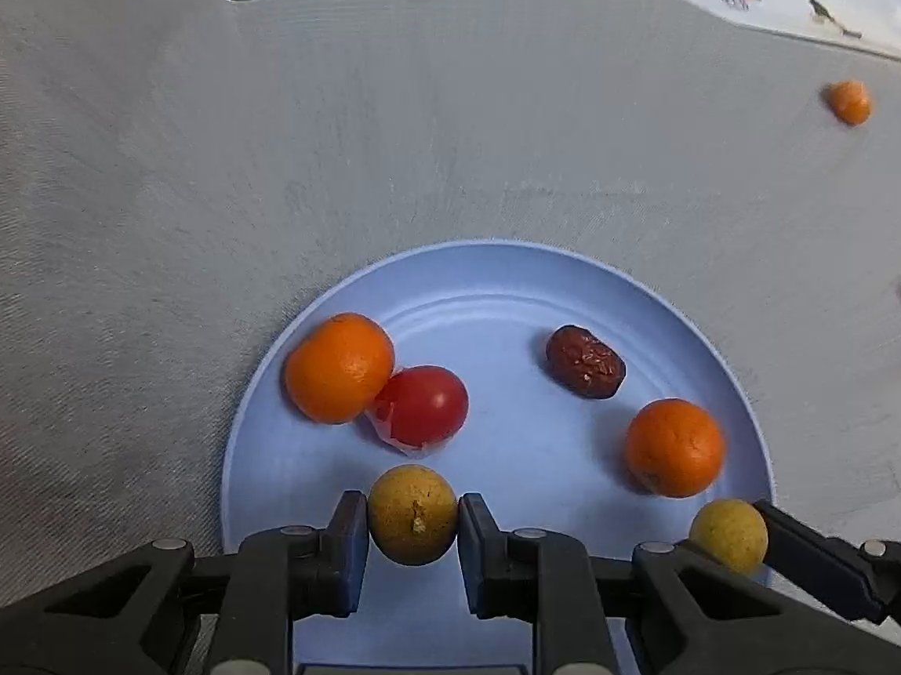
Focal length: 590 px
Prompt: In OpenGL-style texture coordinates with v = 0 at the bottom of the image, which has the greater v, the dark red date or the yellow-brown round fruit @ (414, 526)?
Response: The dark red date.

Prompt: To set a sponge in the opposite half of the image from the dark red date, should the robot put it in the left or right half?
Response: Left.

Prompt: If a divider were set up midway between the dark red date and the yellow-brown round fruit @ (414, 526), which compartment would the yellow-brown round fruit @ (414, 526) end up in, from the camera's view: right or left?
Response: Left.

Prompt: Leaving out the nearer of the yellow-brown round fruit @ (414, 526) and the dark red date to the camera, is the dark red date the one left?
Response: Yes.

